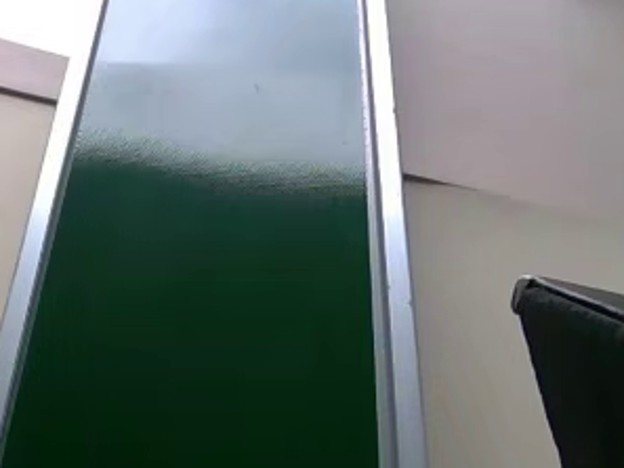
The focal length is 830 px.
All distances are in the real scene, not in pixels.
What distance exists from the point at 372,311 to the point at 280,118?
6.5cm

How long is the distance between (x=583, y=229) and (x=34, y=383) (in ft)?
0.658

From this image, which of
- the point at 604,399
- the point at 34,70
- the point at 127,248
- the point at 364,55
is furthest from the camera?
the point at 34,70

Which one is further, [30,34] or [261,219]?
[30,34]

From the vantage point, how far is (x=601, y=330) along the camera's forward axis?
0.092 m

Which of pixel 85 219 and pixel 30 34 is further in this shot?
pixel 30 34

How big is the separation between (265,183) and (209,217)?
1.8cm

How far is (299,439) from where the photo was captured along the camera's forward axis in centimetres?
16.6

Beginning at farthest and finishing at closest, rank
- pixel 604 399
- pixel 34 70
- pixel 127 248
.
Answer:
pixel 34 70 > pixel 127 248 > pixel 604 399

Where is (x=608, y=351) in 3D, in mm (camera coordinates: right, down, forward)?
(30, 12, 90)

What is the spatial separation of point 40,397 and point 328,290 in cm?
6.8

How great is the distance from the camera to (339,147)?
219 mm

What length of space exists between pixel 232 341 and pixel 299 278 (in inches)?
0.90

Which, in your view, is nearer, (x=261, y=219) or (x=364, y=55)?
(x=261, y=219)

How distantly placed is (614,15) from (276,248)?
0.248m

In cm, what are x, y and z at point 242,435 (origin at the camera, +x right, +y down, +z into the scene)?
(-1.4, 4.1, 16.5)

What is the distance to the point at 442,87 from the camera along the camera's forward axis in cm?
34.2

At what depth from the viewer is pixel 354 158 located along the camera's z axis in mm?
217

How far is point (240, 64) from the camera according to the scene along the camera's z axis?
239 millimetres

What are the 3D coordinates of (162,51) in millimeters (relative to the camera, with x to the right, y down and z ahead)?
(-44, -54, 241)

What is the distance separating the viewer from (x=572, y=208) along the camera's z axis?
0.304m

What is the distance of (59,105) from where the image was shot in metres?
0.224

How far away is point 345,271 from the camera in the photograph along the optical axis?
193 mm
